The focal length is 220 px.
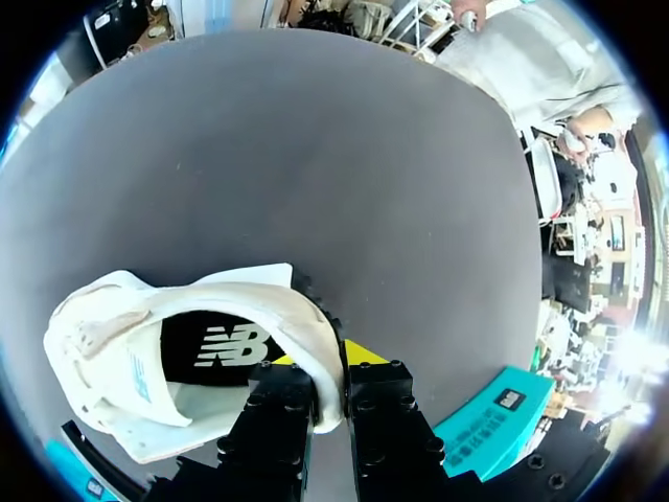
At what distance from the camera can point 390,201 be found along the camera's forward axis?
0.224 meters

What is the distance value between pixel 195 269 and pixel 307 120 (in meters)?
0.177

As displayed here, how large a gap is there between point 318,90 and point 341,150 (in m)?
0.083

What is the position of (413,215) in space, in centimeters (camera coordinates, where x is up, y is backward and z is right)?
(4.6, -23.4, 9.1)

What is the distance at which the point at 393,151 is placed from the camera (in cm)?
22.7

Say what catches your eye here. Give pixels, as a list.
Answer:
- shoe [158, 355]

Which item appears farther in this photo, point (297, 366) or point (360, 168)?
point (360, 168)

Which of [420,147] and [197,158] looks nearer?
[197,158]

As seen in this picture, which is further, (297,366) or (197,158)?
(197,158)

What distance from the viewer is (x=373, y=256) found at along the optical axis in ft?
0.708

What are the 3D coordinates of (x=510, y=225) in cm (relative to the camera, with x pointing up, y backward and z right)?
(6.1, -32.5, 34.8)

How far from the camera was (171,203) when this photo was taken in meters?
0.152

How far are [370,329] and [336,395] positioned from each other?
0.449 feet

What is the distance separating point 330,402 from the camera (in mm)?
82

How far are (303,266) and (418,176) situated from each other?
0.172 metres

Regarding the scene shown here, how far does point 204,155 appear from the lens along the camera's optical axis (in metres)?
0.161

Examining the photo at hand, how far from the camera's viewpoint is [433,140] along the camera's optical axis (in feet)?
0.826

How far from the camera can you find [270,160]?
0.182 metres
